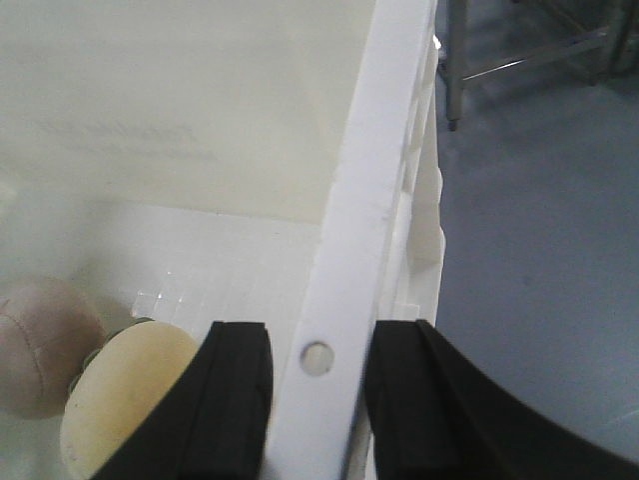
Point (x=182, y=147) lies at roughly thirty-three centimetres from the camera.
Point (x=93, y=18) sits twenty-five centimetres from the camera.
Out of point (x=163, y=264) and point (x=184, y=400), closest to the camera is point (x=184, y=400).
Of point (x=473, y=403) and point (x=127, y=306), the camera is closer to point (x=473, y=403).
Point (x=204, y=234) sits thirty-eight centimetres from the camera.
